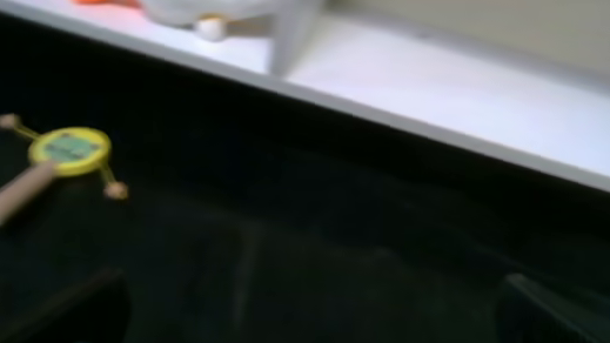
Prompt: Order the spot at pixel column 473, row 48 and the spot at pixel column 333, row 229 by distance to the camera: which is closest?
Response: The spot at pixel column 333, row 229.

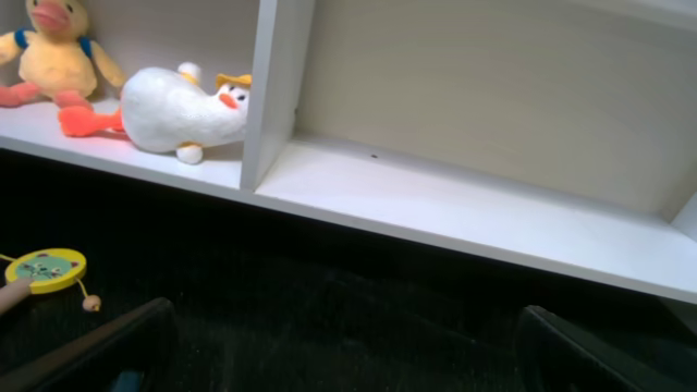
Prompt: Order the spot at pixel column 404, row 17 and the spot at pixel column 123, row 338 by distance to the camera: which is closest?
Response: The spot at pixel column 123, row 338.

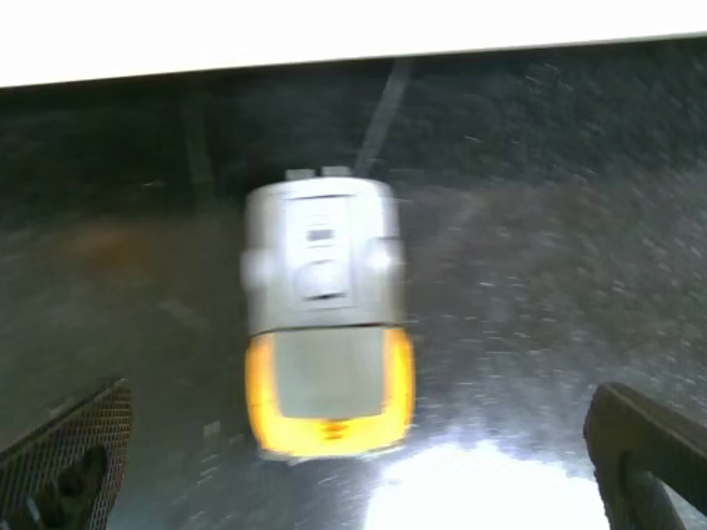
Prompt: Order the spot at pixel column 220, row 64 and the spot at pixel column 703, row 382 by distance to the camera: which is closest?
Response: The spot at pixel column 220, row 64.

